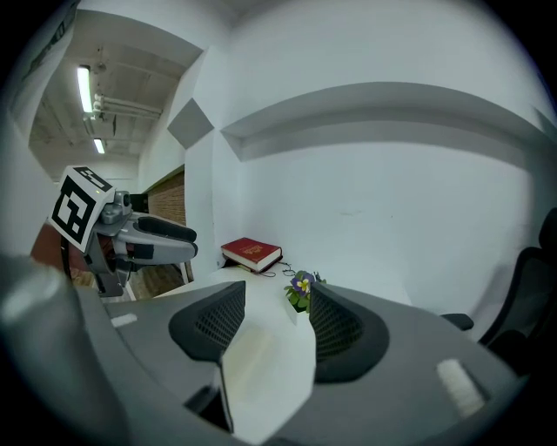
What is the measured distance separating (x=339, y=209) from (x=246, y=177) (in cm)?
50.4

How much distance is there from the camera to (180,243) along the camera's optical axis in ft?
0.454

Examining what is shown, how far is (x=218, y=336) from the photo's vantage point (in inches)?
2.70

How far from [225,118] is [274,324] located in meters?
0.844

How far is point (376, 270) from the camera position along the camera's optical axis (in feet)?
1.389

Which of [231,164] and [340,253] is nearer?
[340,253]

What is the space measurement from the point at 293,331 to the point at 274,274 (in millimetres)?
282

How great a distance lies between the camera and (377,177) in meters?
0.389

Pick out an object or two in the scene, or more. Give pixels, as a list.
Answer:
- case (251,344)

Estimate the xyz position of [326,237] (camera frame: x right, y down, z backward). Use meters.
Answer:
(0.203, 0.075, -0.519)

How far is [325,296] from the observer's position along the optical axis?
0.085 metres

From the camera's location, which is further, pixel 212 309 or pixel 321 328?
pixel 321 328

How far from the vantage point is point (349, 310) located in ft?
0.196

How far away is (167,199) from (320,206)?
202.2 centimetres

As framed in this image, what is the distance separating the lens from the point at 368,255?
0.437 m

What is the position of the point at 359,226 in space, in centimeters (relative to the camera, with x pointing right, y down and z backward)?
(30.6, 2.6, -44.7)

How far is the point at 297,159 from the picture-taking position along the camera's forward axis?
0.538 metres

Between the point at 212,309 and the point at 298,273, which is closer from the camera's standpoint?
the point at 212,309
